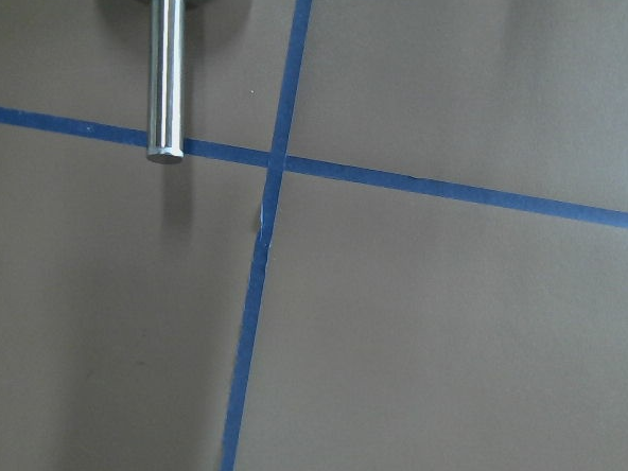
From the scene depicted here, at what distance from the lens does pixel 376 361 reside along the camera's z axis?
1.020 feet

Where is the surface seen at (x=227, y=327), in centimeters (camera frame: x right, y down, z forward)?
(-5.4, 5.8, 30.7)

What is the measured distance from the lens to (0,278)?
0.302 meters

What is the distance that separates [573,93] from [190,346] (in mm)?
296

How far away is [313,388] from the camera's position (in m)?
0.309

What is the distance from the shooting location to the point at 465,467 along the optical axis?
312 mm

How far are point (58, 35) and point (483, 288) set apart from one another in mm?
311

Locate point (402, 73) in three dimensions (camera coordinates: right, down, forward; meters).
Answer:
(0.057, -0.104, 0.317)

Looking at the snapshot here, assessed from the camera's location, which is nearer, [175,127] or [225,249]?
[175,127]

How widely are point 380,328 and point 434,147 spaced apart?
121 mm

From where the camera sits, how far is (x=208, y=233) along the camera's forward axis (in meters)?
0.308

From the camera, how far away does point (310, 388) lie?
0.309 metres

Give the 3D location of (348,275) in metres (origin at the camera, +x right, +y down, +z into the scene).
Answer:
(0.022, 0.025, 0.312)

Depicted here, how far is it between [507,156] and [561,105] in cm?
5.0

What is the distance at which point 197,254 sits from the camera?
12.11 inches

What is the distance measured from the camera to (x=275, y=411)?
0.307 metres

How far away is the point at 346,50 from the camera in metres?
0.315

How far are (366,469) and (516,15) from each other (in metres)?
0.309

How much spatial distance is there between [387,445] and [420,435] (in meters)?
0.022

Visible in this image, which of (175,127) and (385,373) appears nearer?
(175,127)
